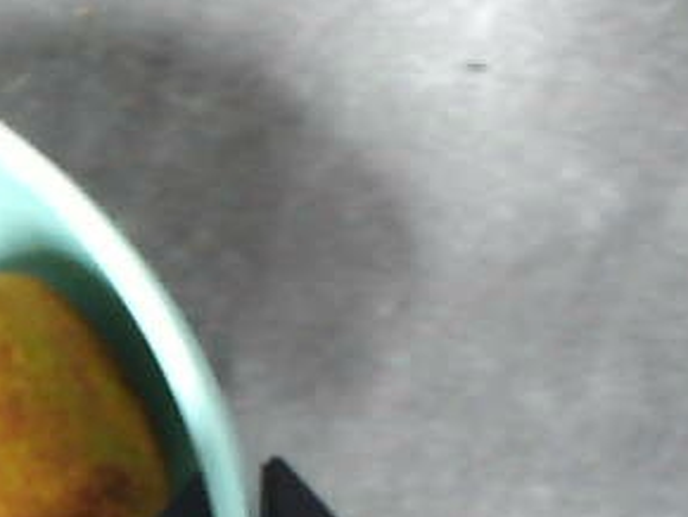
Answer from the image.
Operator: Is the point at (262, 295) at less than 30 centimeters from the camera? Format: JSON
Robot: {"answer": true}
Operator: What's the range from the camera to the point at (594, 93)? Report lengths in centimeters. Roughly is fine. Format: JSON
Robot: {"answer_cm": 15}
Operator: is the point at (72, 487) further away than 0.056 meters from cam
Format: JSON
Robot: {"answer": true}
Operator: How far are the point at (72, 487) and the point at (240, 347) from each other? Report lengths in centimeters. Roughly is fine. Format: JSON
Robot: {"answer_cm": 5}
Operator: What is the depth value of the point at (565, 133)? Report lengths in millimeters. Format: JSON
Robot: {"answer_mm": 152}
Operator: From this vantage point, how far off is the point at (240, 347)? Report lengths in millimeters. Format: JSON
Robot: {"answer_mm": 156}
